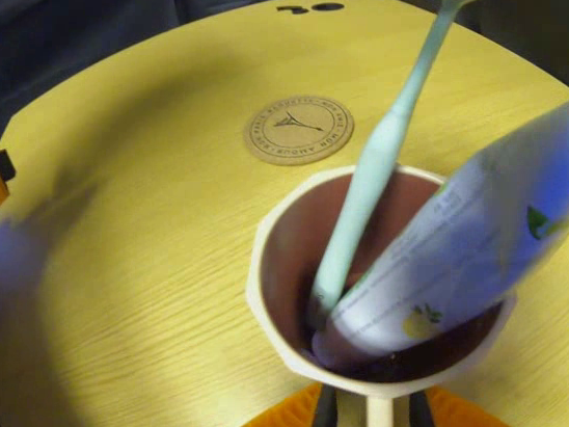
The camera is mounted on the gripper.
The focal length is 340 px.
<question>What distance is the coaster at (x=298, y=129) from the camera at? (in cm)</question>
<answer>Around 26.8 cm.</answer>
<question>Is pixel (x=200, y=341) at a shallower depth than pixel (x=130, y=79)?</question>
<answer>Yes.</answer>
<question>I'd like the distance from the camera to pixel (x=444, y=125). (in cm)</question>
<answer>Around 24.2 cm.</answer>
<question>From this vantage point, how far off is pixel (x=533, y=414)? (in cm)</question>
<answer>Around 10.5 cm.</answer>
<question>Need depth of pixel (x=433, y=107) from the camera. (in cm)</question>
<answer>Around 25.8 cm.</answer>
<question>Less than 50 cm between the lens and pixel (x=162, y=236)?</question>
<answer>Yes.</answer>
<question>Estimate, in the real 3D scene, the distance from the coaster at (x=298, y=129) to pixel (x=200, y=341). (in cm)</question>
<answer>Around 19.2 cm.</answer>
